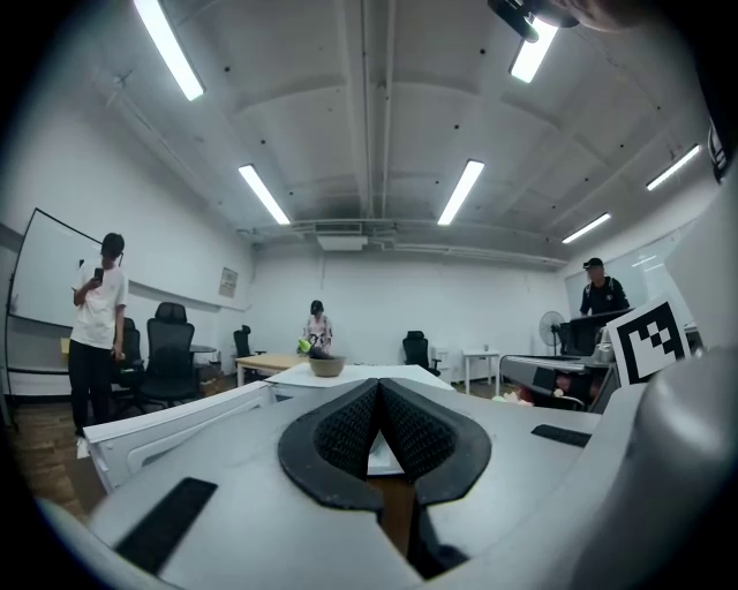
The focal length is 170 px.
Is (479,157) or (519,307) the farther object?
(519,307)

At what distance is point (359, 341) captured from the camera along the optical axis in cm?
339.3

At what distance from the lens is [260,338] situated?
3.378 m

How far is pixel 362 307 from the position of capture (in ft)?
11.645

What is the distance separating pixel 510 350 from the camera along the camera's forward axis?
329.6 cm

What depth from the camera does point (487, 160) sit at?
82.41 inches

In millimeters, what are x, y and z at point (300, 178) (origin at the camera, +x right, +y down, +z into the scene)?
(-1190, -1912, 2442)

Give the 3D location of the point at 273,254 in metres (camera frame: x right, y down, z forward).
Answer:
(-2.397, -0.966, 3.846)

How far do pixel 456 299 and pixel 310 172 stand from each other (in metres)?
3.673

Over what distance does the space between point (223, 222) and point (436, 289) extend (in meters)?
4.618

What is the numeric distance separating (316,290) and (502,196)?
14.338 ft

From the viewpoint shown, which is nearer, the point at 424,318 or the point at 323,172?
the point at 323,172

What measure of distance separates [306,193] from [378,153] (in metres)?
1.449

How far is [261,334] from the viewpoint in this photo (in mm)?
3398

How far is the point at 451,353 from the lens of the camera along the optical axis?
332.4 cm

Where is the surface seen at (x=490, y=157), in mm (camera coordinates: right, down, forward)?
(1861, -2163, 2013)

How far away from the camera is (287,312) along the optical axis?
3518 mm

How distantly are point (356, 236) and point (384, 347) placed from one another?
2218 mm

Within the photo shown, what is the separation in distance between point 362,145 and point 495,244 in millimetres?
3874

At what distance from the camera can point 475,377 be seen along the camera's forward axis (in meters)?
3.178
